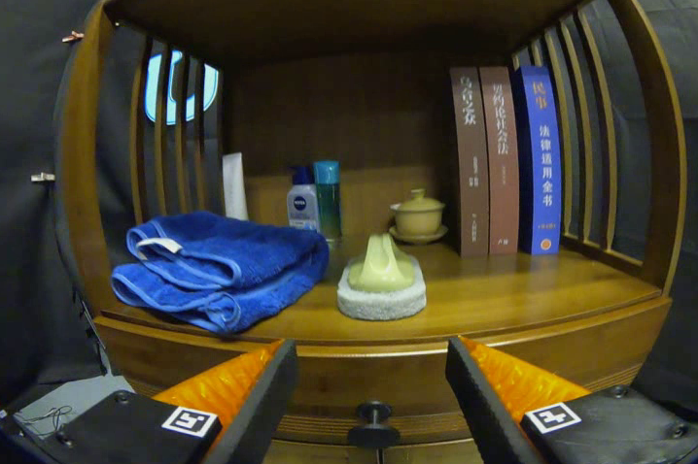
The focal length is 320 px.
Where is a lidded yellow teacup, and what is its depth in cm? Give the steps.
Position in the image: (418, 215)
Endpoints: (392, 215), (441, 215)
Size in pixels = 441 - 392 = 49 px
Physical size ≈ 6.9 cm
Depth = focal length * physical size / size in pixels = 320 * 6.9 / 49 = 45.1 cm
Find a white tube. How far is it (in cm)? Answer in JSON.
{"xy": [234, 185], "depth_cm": 44.8}
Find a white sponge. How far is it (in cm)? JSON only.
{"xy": [380, 279], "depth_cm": 23.7}
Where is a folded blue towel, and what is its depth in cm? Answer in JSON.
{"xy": [218, 269], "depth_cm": 23.5}
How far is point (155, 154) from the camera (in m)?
0.325
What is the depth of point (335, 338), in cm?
20.3
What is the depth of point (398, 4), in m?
0.307
